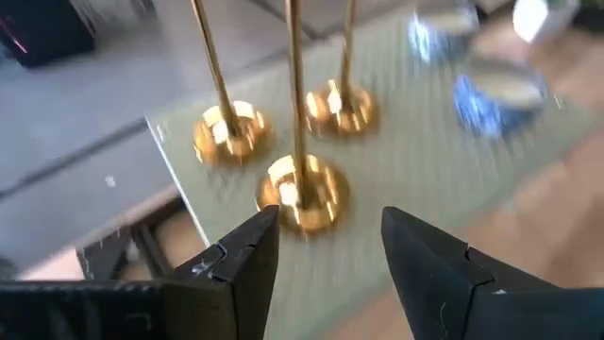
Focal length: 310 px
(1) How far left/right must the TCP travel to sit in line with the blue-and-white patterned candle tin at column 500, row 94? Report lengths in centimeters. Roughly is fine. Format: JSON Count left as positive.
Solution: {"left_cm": -14}
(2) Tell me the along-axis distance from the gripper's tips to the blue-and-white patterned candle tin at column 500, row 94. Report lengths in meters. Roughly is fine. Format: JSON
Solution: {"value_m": 0.14}
